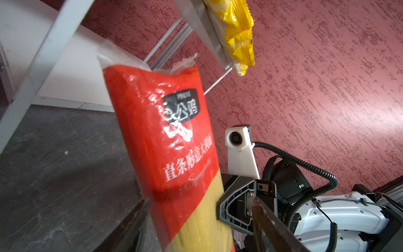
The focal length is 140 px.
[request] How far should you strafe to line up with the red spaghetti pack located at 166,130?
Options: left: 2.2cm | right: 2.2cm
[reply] left: 2.2cm
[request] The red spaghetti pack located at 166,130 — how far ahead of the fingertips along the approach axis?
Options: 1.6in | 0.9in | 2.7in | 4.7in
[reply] 0.9in
